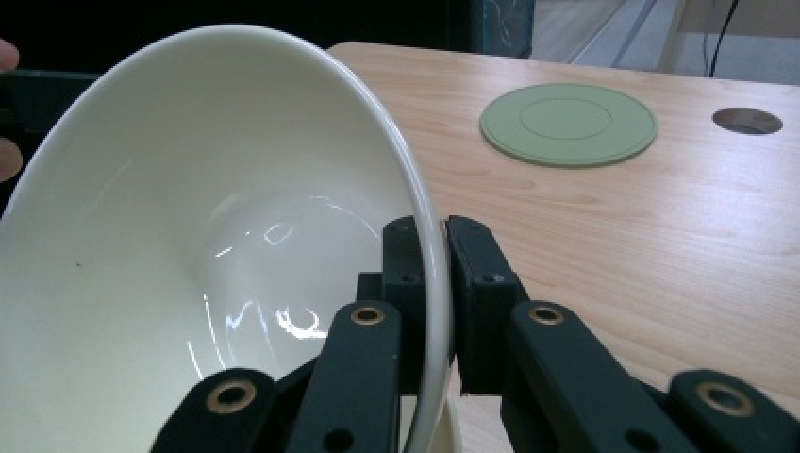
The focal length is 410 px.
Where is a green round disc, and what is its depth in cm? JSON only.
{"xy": [563, 125], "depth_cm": 38.8}
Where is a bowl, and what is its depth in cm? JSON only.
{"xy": [221, 178], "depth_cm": 16.8}
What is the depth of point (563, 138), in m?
0.372
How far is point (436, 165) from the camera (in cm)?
37.5
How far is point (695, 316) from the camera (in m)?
0.230
